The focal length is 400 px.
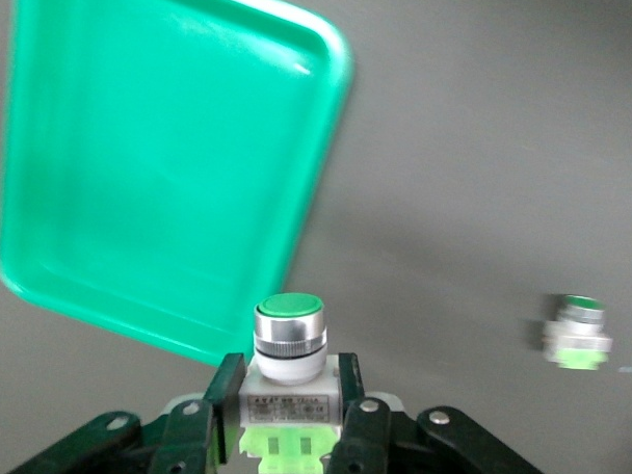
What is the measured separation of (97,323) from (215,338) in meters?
0.118

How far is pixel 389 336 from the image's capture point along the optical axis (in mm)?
409

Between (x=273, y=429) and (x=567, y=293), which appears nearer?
(x=273, y=429)

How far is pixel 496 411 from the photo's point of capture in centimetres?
42.5

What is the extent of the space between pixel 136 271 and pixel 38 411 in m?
0.241

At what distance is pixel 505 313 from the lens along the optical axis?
391mm

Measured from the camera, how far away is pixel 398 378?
423 mm

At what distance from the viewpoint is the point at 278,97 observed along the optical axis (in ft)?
1.139

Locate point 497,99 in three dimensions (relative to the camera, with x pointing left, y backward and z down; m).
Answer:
(-0.151, -0.334, -0.114)

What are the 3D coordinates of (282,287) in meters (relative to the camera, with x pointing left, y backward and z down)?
(0.033, -0.399, 0.050)

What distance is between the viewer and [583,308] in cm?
35.8

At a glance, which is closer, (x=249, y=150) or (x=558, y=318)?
(x=249, y=150)

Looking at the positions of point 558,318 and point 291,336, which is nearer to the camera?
point 291,336

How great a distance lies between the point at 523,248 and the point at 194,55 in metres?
0.340

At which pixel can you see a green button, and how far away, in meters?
(288, 346), 0.139 meters

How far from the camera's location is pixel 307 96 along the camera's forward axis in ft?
1.121

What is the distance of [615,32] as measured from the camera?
312 millimetres

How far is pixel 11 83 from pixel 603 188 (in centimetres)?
51.5
